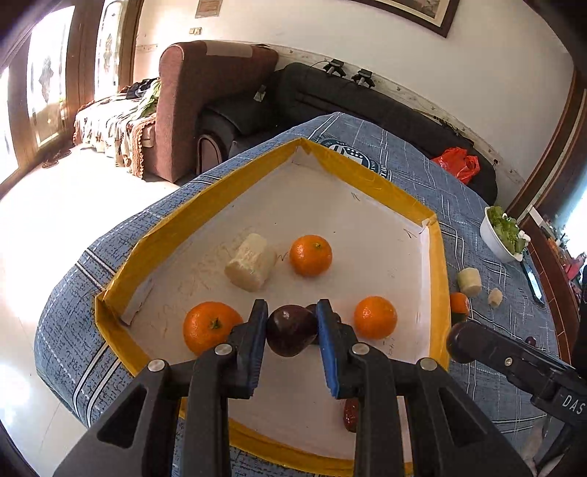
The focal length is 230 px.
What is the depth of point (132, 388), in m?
0.050
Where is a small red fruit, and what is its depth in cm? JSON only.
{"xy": [350, 418], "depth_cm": 10.8}
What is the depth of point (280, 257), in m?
0.196
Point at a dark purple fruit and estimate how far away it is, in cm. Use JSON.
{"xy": [289, 332], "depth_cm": 10.6}
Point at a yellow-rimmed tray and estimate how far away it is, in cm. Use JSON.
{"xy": [436, 264], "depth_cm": 21.8}
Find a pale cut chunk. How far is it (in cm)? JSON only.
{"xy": [250, 262], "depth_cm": 15.2}
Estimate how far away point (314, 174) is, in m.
0.307
